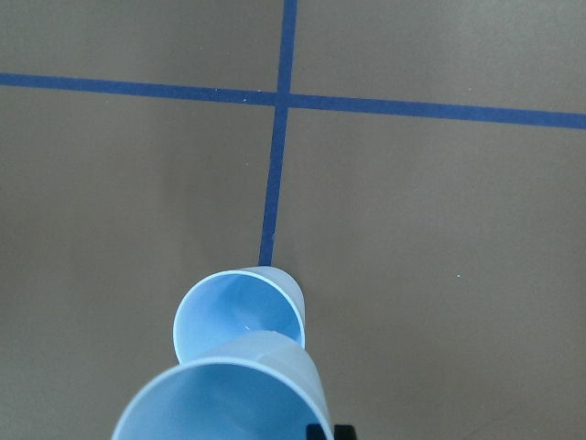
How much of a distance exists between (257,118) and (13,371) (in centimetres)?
29.8

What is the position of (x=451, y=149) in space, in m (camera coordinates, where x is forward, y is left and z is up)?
(0.296, -0.111, 0.048)

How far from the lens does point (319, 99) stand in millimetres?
309

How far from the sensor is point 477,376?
0.984 ft

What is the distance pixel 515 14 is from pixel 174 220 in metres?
0.28

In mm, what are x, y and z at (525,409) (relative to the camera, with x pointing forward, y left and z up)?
(296, -163, -134)

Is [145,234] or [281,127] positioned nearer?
[281,127]

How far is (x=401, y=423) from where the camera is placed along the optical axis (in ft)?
1.02

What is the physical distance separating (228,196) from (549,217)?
228 mm

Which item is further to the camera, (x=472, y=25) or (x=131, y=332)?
(x=131, y=332)

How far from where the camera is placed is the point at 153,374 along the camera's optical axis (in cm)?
33.9

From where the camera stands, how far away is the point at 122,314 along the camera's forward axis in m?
0.34

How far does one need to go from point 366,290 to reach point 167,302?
0.512ft

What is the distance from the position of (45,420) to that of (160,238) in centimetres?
18.9

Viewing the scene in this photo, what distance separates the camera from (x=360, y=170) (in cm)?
30.6

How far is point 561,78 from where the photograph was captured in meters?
0.28

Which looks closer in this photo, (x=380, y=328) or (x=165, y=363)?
(x=380, y=328)

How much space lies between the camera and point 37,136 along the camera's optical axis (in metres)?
0.34

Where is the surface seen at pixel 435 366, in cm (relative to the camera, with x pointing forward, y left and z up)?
(30.4, -10.2, -10.6)

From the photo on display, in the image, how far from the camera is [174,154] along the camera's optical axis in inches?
12.90

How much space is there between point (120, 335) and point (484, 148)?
0.31m
